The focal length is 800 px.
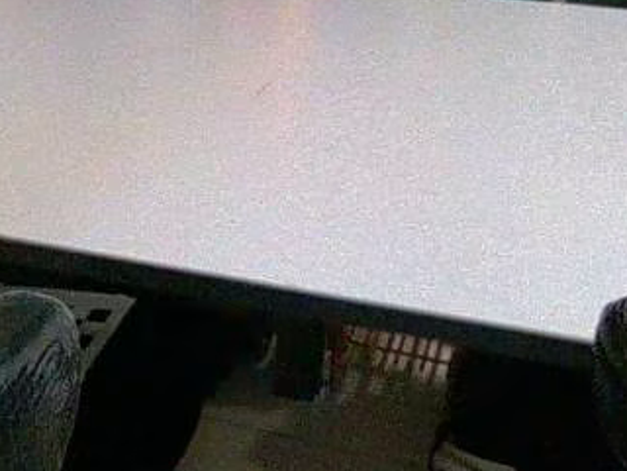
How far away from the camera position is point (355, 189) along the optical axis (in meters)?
0.438

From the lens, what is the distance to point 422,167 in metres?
0.469

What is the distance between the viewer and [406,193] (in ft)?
1.436

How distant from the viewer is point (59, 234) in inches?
15.18

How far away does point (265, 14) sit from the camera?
0.838 meters

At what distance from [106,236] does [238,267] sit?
7.1cm

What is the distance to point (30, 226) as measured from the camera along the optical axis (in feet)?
1.288

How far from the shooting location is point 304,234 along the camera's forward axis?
15.43 inches

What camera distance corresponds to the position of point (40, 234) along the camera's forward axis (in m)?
0.385

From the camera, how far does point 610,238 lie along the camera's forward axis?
40.0cm

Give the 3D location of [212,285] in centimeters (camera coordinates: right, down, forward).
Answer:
(-4.7, 2.3, 36.2)

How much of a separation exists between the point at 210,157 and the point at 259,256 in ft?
0.382

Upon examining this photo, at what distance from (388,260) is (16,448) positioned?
30.4cm

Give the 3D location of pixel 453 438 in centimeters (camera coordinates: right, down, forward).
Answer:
(19.6, 28.7, 112.0)

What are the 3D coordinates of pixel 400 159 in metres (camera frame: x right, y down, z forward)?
(0.051, -0.045, 0.480)

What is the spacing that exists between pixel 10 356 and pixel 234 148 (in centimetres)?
41.3
